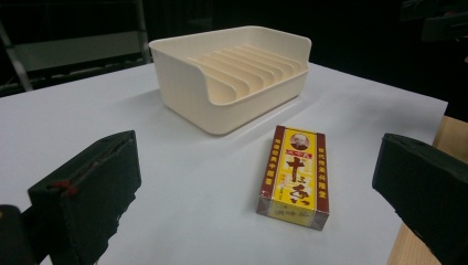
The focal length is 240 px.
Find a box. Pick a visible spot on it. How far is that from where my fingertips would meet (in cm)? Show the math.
Where the fingertips would meet: at (254, 148), depth ≈ 11.4 cm
Box: at (293, 195), depth ≈ 20.3 cm
Forward = object depth - fingertip depth = 20.3 - 11.4 = 8.9 cm
Right of the fingertips ≈ 4.0 cm
Down from the fingertips ≈ 4.6 cm
Distance = sqrt(forward^2 + right^2 + down^2) = sqrt(8.9^2 + 4.0^2 + 4.6^2) = 10.8 cm
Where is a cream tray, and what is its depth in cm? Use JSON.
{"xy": [248, 73], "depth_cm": 32.8}
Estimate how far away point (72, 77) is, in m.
1.87
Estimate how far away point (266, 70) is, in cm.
33.6
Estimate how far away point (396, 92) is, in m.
0.47
